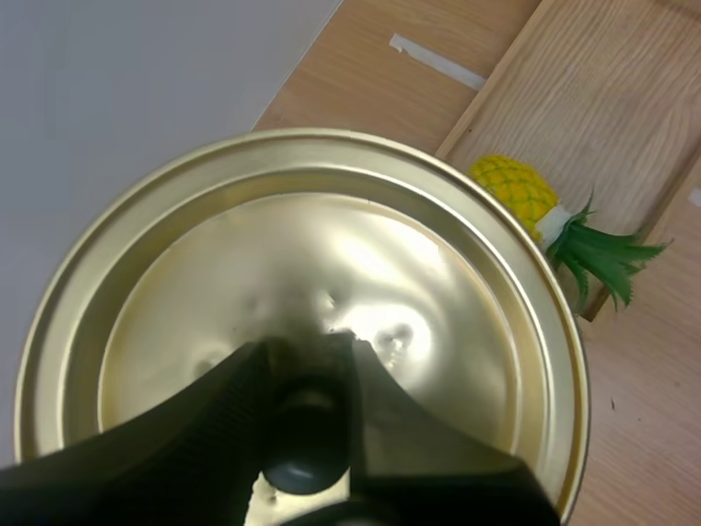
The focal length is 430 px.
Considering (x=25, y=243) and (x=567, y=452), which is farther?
(x=25, y=243)

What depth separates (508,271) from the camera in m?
0.131

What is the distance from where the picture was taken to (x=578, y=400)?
0.421ft

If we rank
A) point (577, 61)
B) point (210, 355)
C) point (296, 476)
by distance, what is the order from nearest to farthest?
point (296, 476), point (210, 355), point (577, 61)

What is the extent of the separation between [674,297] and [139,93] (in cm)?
43.0

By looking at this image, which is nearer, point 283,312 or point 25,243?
point 283,312

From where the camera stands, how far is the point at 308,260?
139 mm

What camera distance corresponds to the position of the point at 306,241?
0.139m

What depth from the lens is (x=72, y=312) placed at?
0.129 m

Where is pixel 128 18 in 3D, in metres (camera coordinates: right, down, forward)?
(-0.195, -0.208, 0.359)

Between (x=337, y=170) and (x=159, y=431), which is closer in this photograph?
(x=159, y=431)

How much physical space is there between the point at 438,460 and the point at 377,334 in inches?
3.21

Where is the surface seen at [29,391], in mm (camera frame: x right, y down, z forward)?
(-98, 39, 126)

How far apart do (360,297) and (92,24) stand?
39.1 centimetres

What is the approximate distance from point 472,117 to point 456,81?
0.049m

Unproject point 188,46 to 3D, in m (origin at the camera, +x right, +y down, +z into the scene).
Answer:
(-0.135, -0.172, 0.338)

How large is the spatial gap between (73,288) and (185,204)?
4.3cm

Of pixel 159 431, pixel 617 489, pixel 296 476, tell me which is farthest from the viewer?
pixel 617 489

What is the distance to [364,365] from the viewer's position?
4.34 inches

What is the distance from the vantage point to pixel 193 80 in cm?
33.1

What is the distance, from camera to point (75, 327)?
0.421ft

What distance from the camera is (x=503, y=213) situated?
129 millimetres

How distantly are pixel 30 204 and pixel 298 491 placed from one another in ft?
1.115
